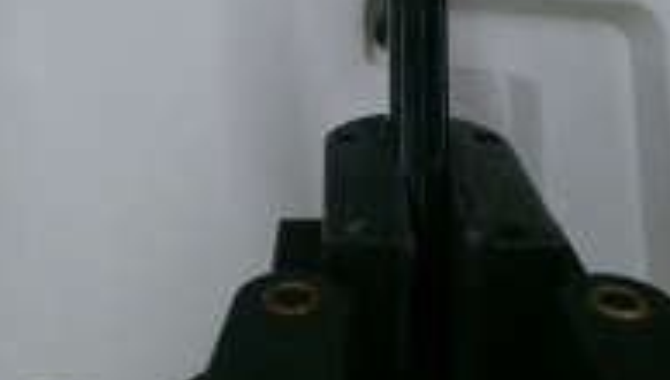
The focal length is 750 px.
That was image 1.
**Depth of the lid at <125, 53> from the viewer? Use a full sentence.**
The lid at <125, 53> lies at roughly 0.119 m from the camera.

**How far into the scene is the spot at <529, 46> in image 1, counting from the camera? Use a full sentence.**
Along the camera's viewing axis, the spot at <529, 46> in image 1 is 0.138 m out.

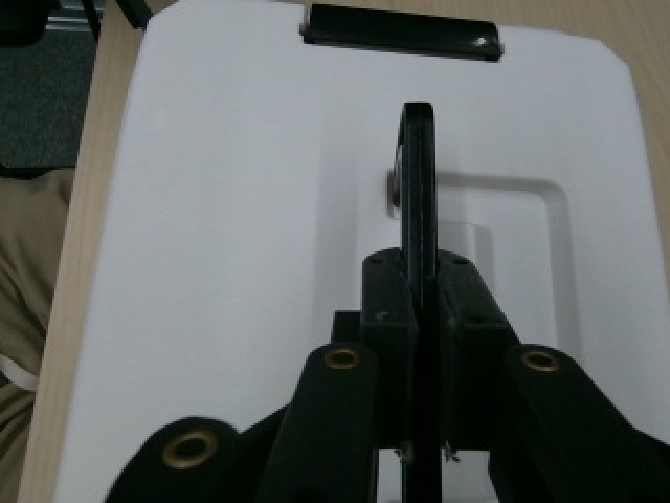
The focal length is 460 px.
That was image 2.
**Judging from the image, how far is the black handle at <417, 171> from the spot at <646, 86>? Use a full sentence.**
The black handle at <417, 171> and the spot at <646, 86> sit about 0.434 m from each other.

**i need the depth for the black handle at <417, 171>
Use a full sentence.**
The black handle at <417, 171> appears at a camera distance of 0.096 m.

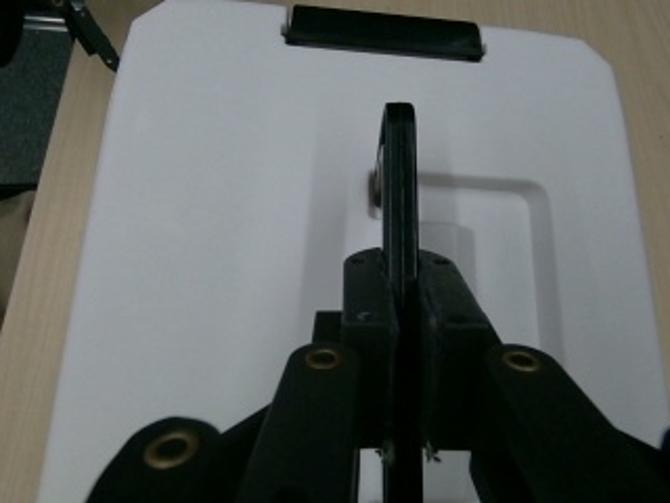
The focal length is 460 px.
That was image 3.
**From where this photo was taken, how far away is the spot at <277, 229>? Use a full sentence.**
In camera coordinates, the spot at <277, 229> has a depth of 0.124 m.

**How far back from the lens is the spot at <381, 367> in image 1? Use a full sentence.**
The distance between the lens and the spot at <381, 367> in image 1 is 0.077 m.

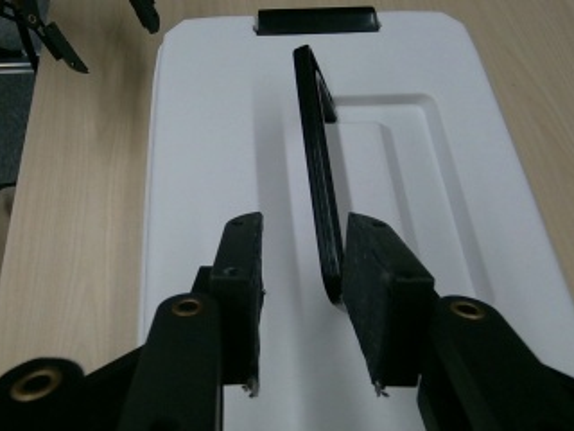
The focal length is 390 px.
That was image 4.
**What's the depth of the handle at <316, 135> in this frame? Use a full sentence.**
The depth at the handle at <316, 135> is 0.171 m.

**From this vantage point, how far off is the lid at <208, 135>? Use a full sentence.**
Along the camera's viewing axis, the lid at <208, 135> is 0.188 m out.

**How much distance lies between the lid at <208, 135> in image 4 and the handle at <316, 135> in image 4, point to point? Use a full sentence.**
From the lid at <208, 135> in image 4 to the handle at <316, 135> in image 4 it is 0.054 m.

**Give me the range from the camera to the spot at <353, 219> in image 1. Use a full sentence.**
The estimated depth of the spot at <353, 219> in image 1 from the camera is 0.079 m.

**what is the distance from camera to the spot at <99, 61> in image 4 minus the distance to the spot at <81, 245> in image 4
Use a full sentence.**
With the spot at <81, 245> in image 4 set to zero depth, the spot at <99, 61> in image 4 sits at 0.076 m.

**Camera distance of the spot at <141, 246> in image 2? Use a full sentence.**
The spot at <141, 246> in image 2 lies at roughly 0.116 m from the camera.

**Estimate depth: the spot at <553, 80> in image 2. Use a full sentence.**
The distance from the camera to the spot at <553, 80> in image 2 comes out to 0.151 m.

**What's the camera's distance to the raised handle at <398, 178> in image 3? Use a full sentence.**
Along the camera's viewing axis, the raised handle at <398, 178> in image 3 is 0.097 m out.

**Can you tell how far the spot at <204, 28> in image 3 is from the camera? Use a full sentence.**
The camera is separated from the spot at <204, 28> in image 3 by 0.147 m.

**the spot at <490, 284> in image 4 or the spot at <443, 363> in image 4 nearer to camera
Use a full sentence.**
Of the spot at <443, 363> in image 4 and the spot at <490, 284> in image 4, the one nearer the lens is the spot at <443, 363> in image 4.

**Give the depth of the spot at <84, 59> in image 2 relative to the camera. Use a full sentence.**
The z-distance from the camera to the spot at <84, 59> in image 2 is 1.162 m.

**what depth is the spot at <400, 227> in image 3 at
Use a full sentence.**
In camera coordinates, the spot at <400, 227> in image 3 has a depth of 0.093 m.

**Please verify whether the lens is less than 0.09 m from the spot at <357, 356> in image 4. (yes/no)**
No.

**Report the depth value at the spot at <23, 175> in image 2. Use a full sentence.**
The spot at <23, 175> in image 2 lies at roughly 0.530 m from the camera.

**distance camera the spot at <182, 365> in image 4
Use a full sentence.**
The depth of the spot at <182, 365> in image 4 is 0.055 m.

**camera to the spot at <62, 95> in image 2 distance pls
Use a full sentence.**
From where the picture was taken, the spot at <62, 95> in image 2 is about 1.126 m away.

